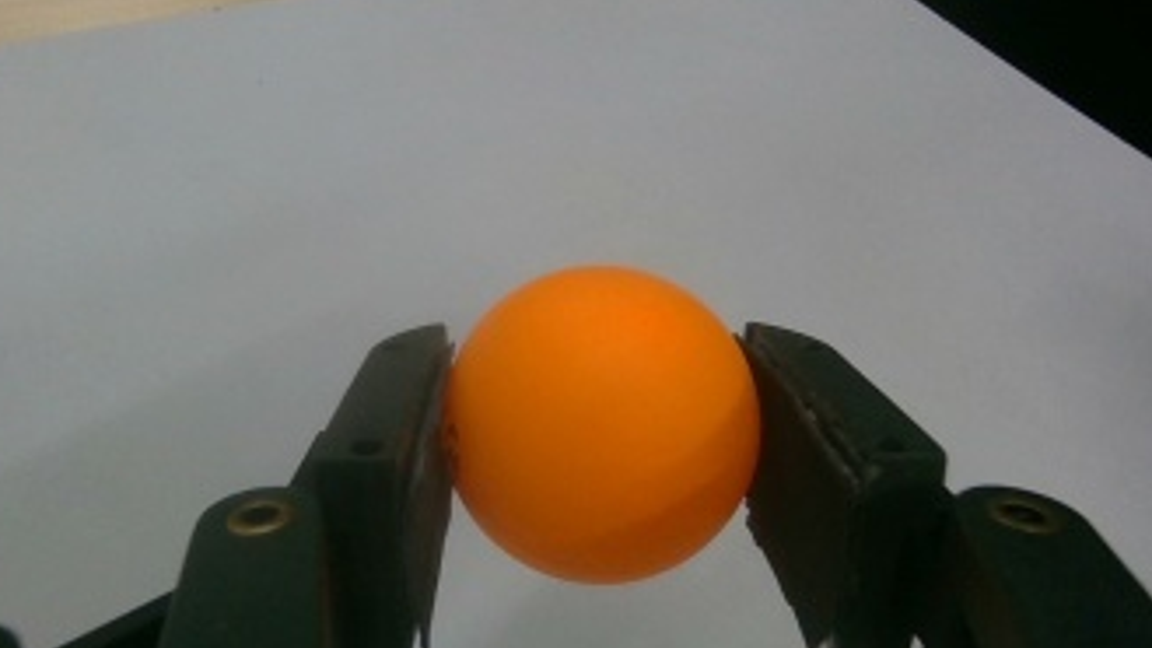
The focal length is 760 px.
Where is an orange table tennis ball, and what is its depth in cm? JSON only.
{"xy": [600, 401], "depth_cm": 7.2}
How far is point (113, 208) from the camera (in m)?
0.228
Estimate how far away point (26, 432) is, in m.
0.183
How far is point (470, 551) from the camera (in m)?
0.193
